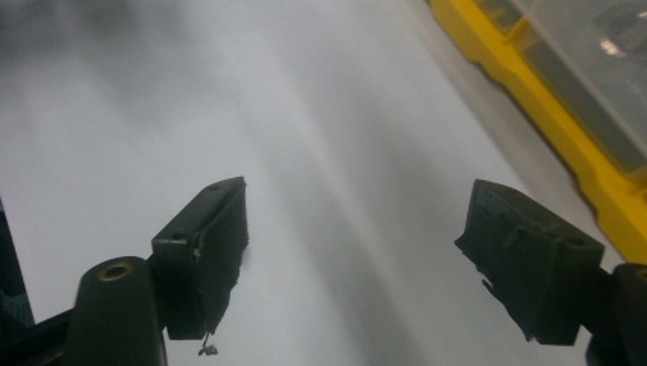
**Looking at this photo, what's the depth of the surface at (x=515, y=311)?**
3.1 inches.

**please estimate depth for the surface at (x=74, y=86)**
9.3 inches.

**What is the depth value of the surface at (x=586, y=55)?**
7.2 inches.

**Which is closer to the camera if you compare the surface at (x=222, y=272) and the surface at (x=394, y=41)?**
The surface at (x=222, y=272).

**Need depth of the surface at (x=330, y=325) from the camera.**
7.6 inches.

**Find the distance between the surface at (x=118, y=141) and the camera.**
8.9 inches.

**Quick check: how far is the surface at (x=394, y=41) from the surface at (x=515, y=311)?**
8.8 inches.

